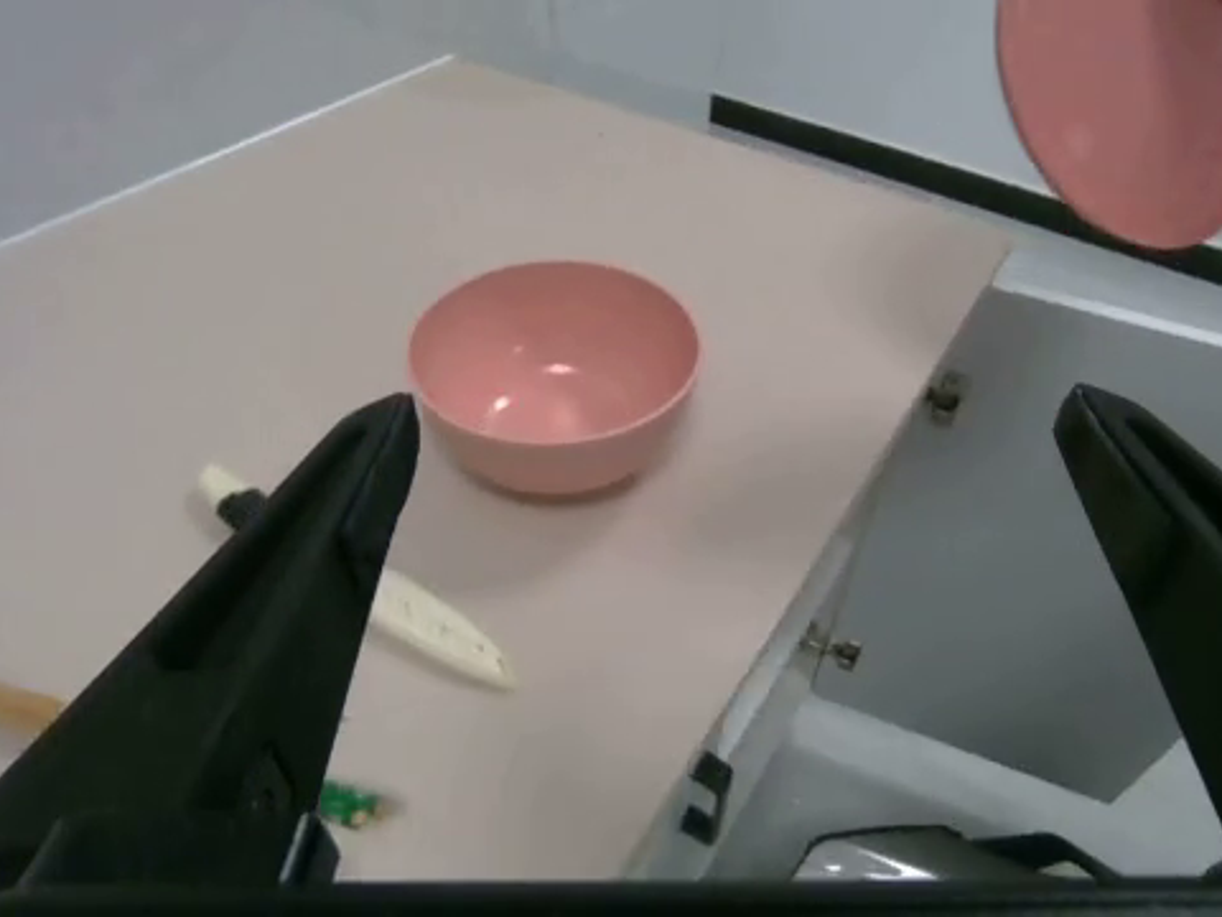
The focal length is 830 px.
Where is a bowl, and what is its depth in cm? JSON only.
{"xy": [553, 347], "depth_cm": 47.7}
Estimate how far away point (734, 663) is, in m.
0.37
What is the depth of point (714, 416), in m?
0.49
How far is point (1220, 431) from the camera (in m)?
0.63
